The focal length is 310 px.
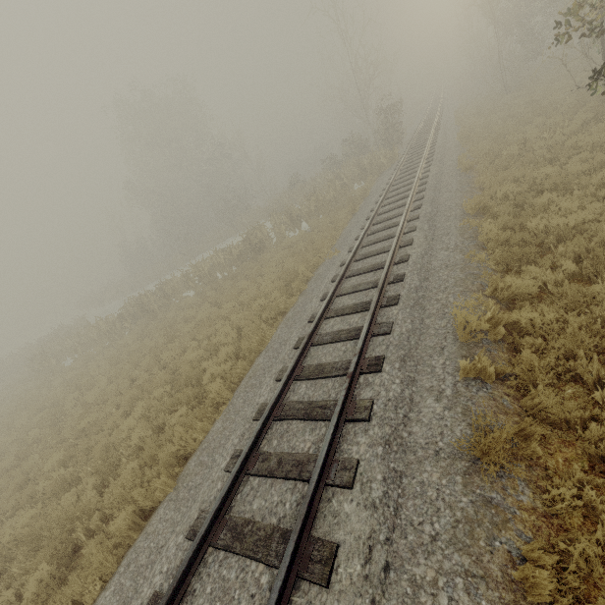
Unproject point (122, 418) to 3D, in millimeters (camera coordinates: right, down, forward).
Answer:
(-5833, 3764, 10258)

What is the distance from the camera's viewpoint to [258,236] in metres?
20.5

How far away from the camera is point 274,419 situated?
5.94m

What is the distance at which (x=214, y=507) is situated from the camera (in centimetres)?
469

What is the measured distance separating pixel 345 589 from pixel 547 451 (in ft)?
9.75

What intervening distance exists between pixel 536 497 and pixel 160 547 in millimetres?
5429

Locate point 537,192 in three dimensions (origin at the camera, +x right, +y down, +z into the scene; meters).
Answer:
(7.07, -3.32, 9.35)

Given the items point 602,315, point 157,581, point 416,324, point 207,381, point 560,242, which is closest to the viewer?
point 157,581

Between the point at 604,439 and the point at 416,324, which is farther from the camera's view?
the point at 416,324

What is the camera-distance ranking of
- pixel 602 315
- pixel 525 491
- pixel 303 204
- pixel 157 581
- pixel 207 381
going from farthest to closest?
1. pixel 303 204
2. pixel 207 381
3. pixel 602 315
4. pixel 157 581
5. pixel 525 491

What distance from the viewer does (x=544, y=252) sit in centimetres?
712

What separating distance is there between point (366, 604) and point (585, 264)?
21.5 feet

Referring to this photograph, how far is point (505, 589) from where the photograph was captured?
290 centimetres

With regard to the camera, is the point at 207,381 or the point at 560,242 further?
the point at 207,381

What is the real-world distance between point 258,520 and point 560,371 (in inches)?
185

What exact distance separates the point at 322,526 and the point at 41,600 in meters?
5.50

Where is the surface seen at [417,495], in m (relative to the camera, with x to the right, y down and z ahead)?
(1.40, 2.34, 3.81)

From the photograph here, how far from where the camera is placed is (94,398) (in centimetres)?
1311

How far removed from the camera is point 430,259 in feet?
27.6

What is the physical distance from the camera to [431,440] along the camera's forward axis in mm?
4289

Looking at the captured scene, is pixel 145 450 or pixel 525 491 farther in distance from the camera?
pixel 145 450
